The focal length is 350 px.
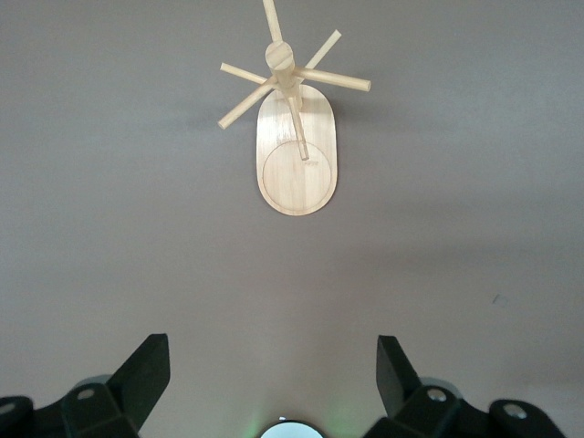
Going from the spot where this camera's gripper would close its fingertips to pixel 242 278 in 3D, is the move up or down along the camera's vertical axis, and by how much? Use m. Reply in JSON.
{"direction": "down", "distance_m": 0.042}

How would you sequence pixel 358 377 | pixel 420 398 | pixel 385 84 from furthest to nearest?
1. pixel 358 377
2. pixel 385 84
3. pixel 420 398

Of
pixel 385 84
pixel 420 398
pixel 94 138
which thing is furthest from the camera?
pixel 94 138

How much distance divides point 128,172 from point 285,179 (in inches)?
11.23

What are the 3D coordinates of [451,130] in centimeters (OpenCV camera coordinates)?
(26.4, -15.7, 59.5)

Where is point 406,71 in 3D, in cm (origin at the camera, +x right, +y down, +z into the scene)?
(18.5, -25.0, 58.2)

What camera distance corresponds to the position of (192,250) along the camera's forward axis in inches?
25.84

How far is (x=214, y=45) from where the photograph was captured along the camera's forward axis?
59.0cm

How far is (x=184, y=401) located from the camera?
0.716m

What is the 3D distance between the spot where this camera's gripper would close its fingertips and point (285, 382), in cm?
59.0

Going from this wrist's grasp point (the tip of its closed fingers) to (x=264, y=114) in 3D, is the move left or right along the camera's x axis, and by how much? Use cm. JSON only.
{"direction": "left", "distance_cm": 4.1}

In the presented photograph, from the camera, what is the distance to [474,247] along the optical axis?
62.9 centimetres

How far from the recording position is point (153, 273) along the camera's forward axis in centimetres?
66.8

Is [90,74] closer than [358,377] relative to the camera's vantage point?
Yes

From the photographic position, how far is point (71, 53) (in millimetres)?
603

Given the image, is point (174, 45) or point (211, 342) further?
point (211, 342)

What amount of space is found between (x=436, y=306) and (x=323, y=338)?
8.65 inches

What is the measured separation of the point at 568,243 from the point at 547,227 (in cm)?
4.8

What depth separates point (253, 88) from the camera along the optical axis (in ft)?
1.966

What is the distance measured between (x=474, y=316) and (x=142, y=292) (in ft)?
2.059

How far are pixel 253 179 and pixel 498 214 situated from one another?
43.6cm

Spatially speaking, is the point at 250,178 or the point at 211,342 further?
the point at 211,342

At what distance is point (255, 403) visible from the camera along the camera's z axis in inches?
27.91

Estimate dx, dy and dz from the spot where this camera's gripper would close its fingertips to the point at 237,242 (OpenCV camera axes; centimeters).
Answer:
(-9.4, -2.7, 48.5)

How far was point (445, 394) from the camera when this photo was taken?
4.08 inches

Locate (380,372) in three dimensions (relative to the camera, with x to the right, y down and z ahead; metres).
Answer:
(0.035, 0.060, 0.142)

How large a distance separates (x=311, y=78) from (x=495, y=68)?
40.9 cm
